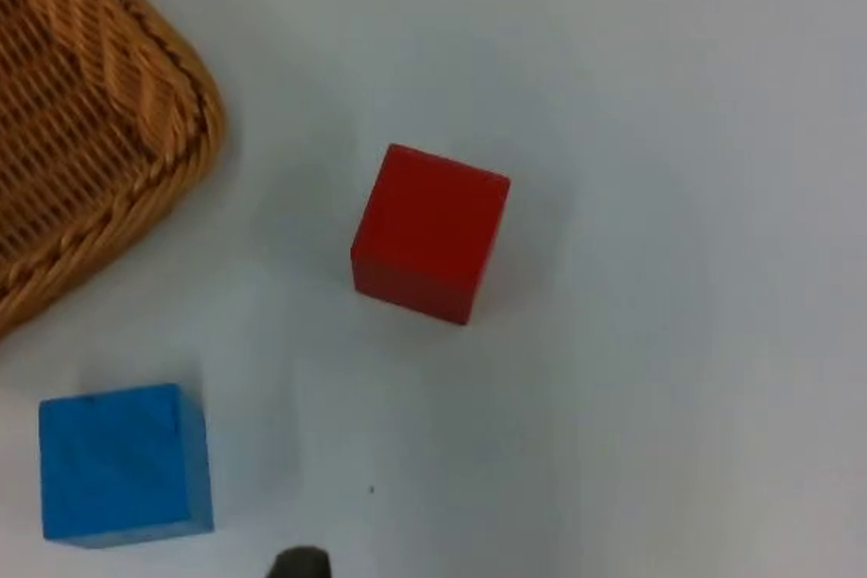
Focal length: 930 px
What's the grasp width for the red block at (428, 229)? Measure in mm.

49 millimetres

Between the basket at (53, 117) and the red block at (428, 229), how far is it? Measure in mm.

177 millimetres

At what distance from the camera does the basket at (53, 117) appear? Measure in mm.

407 millimetres

